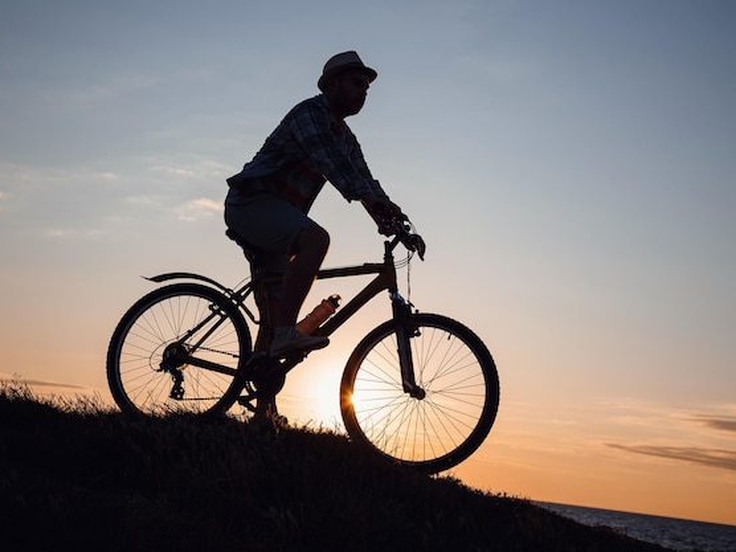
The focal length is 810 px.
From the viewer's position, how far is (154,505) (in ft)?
16.8

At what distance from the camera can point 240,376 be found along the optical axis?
767cm

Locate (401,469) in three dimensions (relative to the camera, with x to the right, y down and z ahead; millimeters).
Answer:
(275, 1578, 6631)

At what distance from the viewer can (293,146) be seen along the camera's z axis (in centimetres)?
746

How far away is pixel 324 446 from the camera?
663 centimetres

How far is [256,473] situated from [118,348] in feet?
9.20

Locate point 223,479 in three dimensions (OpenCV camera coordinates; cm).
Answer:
(-99, 140, 556)

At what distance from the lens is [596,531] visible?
685 cm

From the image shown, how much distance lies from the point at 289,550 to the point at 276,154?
154 inches

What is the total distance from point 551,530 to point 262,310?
11.0 ft

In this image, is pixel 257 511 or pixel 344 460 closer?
pixel 257 511

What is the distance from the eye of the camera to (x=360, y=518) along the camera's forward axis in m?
5.26

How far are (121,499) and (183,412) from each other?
7.66ft

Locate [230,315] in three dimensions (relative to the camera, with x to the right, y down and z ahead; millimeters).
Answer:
(-1335, 387, 7902)

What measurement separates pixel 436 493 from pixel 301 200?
3.05 meters

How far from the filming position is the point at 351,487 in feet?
19.5

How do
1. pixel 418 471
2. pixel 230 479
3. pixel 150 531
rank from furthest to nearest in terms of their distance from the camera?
pixel 418 471, pixel 230 479, pixel 150 531

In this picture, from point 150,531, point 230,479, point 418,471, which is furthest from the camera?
point 418,471

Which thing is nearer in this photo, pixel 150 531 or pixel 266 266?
pixel 150 531

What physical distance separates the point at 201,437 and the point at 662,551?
4.32 metres

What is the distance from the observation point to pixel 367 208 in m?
7.55

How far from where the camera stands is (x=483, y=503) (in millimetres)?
6491
